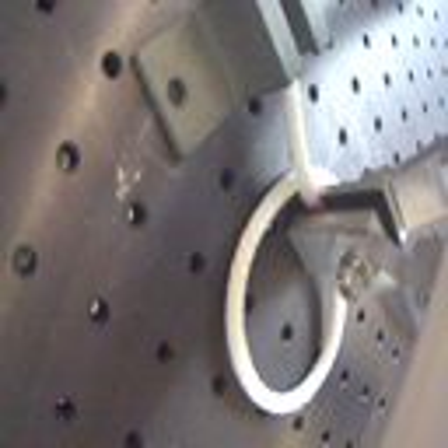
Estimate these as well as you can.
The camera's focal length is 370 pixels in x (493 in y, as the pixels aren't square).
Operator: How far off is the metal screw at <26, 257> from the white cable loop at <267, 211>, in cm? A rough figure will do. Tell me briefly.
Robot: Roughly 8 cm in a straight line.
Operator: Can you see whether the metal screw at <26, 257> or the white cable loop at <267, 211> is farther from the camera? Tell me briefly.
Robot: The white cable loop is further.
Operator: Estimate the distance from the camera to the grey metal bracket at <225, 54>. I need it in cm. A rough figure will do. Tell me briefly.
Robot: Around 12 cm.
